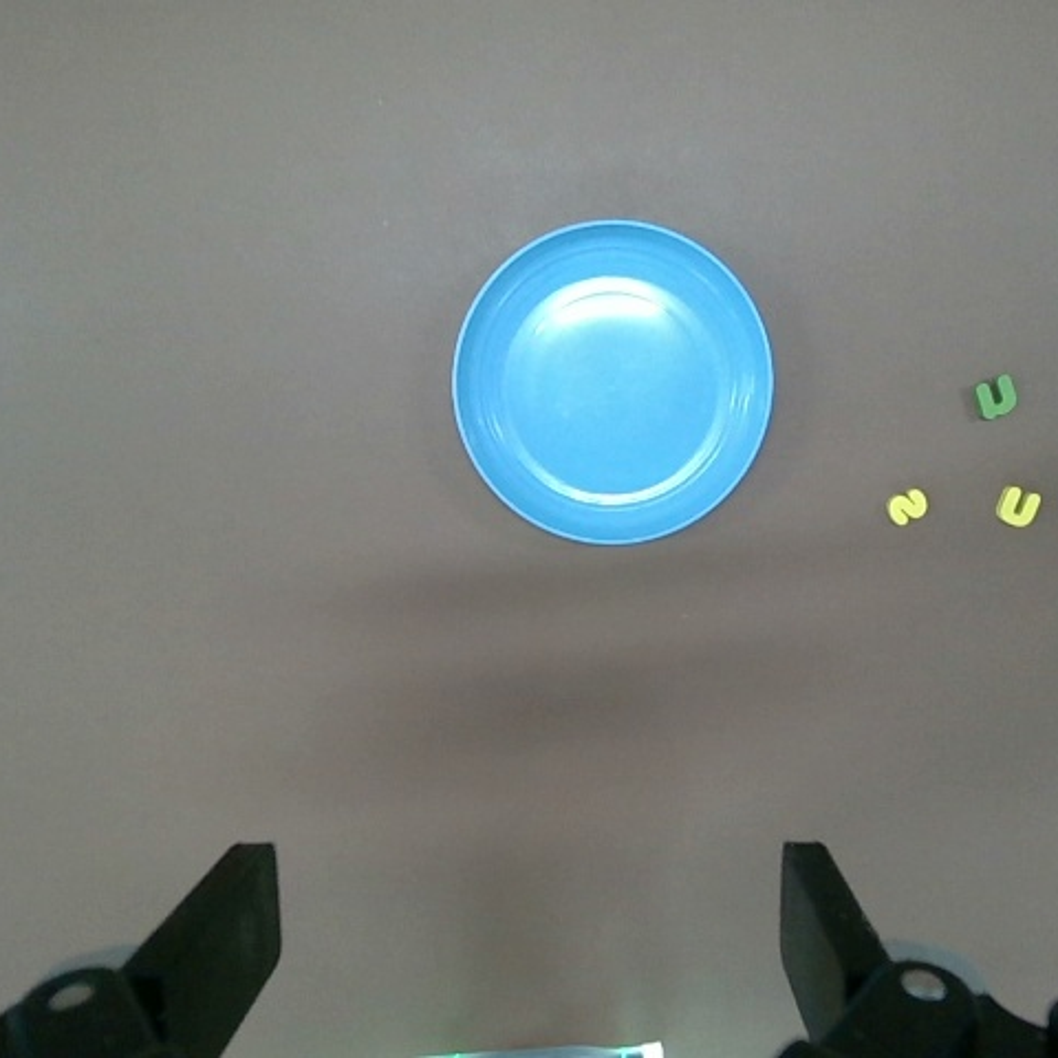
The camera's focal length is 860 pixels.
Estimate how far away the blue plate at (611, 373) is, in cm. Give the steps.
True span ≈ 19.7 cm
Edge pixels: (613, 221), (613, 543)
Span in pixels = 543 - 221 = 322 px
Distance from the camera = focal length * true span / span in pixels = 860 * 19.7 / 322 = 52.6 cm
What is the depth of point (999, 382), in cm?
54.5
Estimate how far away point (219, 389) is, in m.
0.549
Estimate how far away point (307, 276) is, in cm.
53.5
